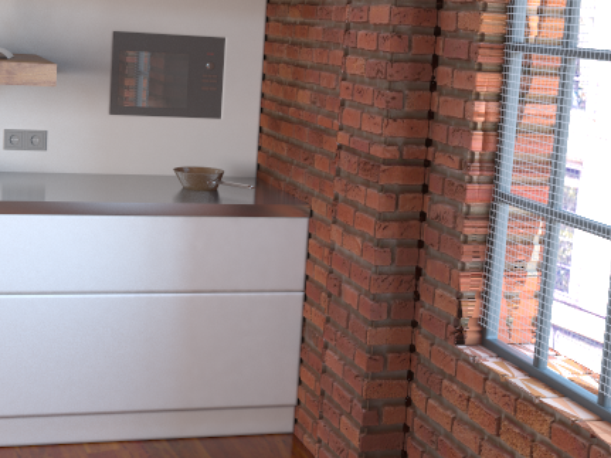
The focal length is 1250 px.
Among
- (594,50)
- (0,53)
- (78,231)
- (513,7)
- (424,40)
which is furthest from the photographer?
(0,53)

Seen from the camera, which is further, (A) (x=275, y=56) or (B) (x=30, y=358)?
(A) (x=275, y=56)

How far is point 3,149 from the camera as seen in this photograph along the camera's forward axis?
4854 millimetres

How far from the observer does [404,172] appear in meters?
3.53

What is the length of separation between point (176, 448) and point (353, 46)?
5.33 feet

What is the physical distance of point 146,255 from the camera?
14.4ft

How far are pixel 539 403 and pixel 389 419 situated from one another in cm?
79

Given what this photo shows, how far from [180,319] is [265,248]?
0.39 metres

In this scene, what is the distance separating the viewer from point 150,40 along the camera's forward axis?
16.3ft

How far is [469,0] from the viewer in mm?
3283

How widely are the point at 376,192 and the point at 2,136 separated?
1.91 m

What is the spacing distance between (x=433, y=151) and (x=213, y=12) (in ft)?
5.88

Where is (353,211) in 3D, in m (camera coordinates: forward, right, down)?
(3.72, 0.14, -0.05)

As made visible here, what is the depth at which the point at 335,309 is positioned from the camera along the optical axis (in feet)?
12.7

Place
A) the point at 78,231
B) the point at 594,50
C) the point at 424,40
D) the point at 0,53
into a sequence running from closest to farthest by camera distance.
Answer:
the point at 594,50 → the point at 424,40 → the point at 78,231 → the point at 0,53

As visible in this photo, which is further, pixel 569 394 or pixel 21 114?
pixel 21 114

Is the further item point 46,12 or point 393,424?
point 46,12

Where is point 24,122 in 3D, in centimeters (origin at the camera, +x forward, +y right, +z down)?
(486, -109, -42)

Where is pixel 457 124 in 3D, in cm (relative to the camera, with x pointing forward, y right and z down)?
(338, 41, -29)

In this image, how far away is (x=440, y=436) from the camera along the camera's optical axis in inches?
136

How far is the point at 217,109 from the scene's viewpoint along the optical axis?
16.7 ft

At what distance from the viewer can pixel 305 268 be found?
4.56 m

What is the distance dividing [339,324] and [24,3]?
1905 mm
